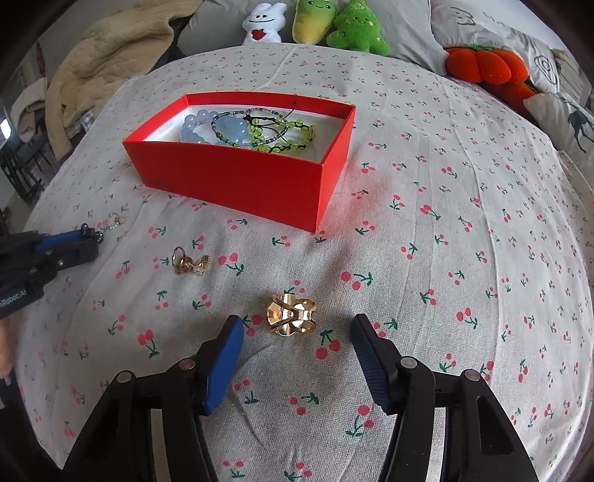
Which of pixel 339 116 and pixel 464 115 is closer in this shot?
pixel 339 116

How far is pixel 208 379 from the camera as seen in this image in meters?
0.068

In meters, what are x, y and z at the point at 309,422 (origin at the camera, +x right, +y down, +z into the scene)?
(0.006, 0.078, 0.089)

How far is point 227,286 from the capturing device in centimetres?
13.4

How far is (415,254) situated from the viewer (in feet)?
0.451

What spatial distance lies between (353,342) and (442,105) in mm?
385

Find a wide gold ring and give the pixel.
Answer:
(291,313)

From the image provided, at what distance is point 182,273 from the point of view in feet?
0.455

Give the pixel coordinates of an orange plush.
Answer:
(482, 64)

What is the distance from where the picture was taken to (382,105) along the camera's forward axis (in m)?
0.246

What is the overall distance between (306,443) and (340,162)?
17.9 centimetres

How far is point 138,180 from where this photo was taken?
0.602 ft

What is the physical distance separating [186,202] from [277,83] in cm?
26.6

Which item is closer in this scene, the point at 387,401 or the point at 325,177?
the point at 387,401

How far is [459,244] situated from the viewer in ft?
0.460

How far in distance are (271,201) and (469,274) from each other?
0.146 m

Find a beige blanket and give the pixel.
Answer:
(108, 59)

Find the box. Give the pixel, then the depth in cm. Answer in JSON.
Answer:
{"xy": [237, 178], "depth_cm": 13.2}

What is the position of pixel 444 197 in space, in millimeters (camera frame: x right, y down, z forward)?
(129, -56, 166)

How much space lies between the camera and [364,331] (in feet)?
0.309

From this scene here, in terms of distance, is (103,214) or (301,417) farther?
(103,214)
